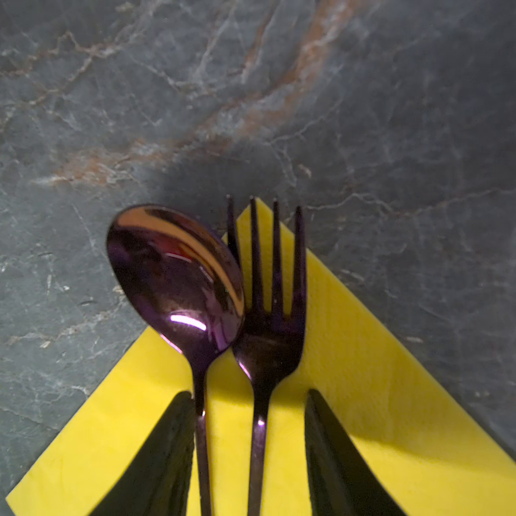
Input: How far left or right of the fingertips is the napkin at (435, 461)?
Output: right 0.060 m
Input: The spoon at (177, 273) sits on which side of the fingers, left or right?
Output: left
